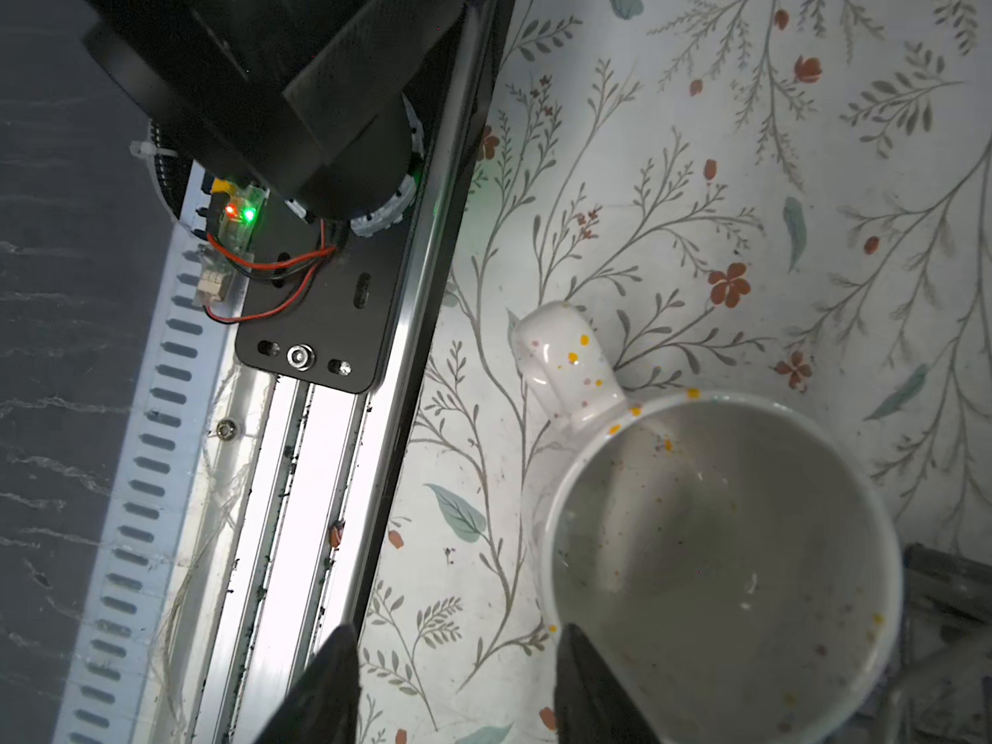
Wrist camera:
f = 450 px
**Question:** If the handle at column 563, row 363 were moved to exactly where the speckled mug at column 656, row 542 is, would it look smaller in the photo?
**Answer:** yes

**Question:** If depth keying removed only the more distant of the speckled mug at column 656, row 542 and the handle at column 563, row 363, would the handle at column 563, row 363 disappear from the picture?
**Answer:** no

